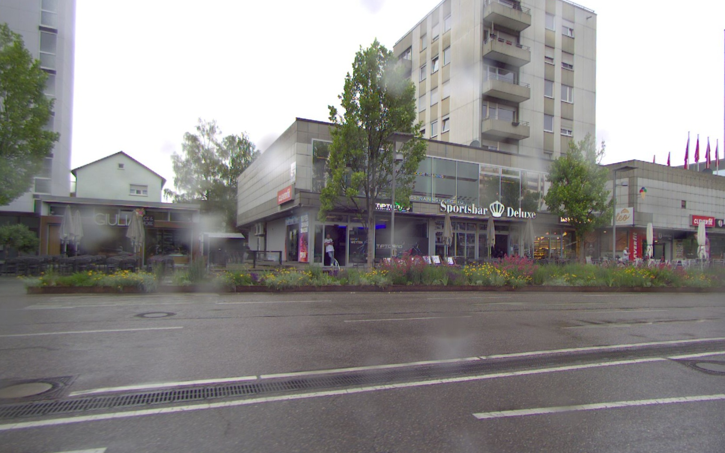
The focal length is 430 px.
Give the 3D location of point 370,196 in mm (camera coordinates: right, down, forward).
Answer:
(437, -1431, 21504)

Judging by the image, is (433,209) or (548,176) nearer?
(433,209)

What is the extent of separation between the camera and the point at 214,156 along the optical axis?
65.7 metres

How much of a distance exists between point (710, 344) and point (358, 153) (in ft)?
49.8

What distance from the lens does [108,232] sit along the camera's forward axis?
113 ft

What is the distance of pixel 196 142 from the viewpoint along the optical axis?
213 feet

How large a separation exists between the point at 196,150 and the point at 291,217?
47669mm

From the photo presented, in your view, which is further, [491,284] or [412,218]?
[412,218]

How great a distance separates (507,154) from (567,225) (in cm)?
841

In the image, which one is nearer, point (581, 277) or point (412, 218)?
point (581, 277)

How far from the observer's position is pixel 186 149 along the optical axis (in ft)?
212

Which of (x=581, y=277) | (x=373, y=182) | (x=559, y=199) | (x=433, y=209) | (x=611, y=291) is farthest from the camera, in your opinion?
(x=559, y=199)

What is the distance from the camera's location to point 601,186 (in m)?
32.5

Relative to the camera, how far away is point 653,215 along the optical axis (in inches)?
1233

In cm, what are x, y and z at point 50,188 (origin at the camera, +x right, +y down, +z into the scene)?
(-2127, -247, 3045)

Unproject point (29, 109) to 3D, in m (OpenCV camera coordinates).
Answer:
(-11.48, -3.85, 15.54)

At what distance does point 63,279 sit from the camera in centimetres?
1243

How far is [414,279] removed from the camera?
15.0 m

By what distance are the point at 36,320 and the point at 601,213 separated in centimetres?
2835

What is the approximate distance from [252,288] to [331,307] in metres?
4.54

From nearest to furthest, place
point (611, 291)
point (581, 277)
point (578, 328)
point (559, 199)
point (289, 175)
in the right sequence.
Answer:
point (578, 328) < point (611, 291) < point (581, 277) < point (289, 175) < point (559, 199)

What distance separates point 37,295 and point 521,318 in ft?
39.4

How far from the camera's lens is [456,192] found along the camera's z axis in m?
28.0
